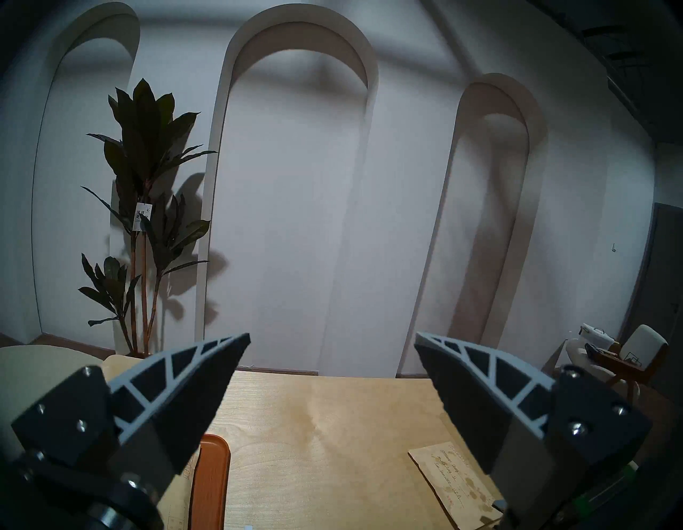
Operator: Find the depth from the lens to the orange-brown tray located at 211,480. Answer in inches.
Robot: 12.4 in.
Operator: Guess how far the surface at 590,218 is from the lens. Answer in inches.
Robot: 71.9 in.
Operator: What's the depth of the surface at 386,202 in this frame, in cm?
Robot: 146.7 cm.
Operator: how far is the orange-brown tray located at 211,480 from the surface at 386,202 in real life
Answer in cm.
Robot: 140.7 cm.
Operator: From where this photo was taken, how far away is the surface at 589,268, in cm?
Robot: 194.0 cm.
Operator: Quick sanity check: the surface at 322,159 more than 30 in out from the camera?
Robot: Yes.
